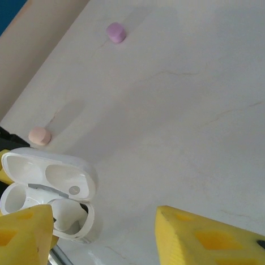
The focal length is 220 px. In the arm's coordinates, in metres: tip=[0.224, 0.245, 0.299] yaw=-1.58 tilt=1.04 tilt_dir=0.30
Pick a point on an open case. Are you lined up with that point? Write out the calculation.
Open case: pixel (48, 195)
Spot straight below the gripper: (194, 244)
Offset right in the image ≈ -0.037 m
Offset up in the image ≈ 0.014 m
Image right, in the arm's axes = (cos(yaw), sin(yaw)) = (cos(-1.58), sin(-1.58)) = (-0.009, -1.000)
Image up, in the arm's axes = (-sin(yaw), cos(yaw)) = (1.000, -0.009)
Move = offset right · image right + offset up · image up = -0.037 · (-0.009, -1.000) + 0.014 · (1.000, -0.009) = (0.014, 0.037) m
Goal = tip + move = (0.224, 0.245) + (0.014, 0.037) = (0.238, 0.282) m
Distance to move = √(0.014² + 0.037²) = 0.040 m
Lined up (within 0.02 m)? 0.040 ≥ 0.02, so no
